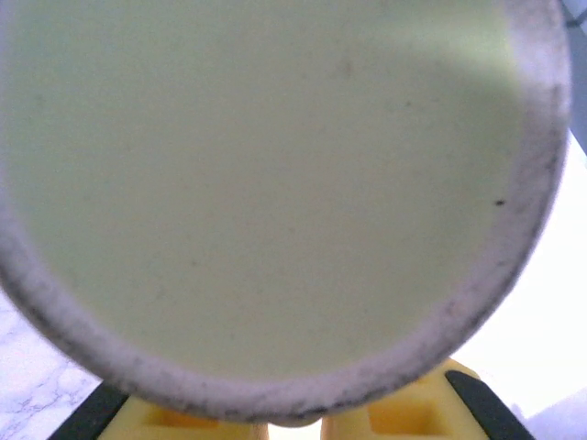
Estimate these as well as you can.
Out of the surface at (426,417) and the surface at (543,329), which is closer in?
The surface at (426,417)
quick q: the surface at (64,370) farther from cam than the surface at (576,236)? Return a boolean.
False
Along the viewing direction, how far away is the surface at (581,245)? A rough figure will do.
About 26 in
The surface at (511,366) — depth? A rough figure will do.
About 26 in
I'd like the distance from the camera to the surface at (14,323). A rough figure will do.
About 17 in
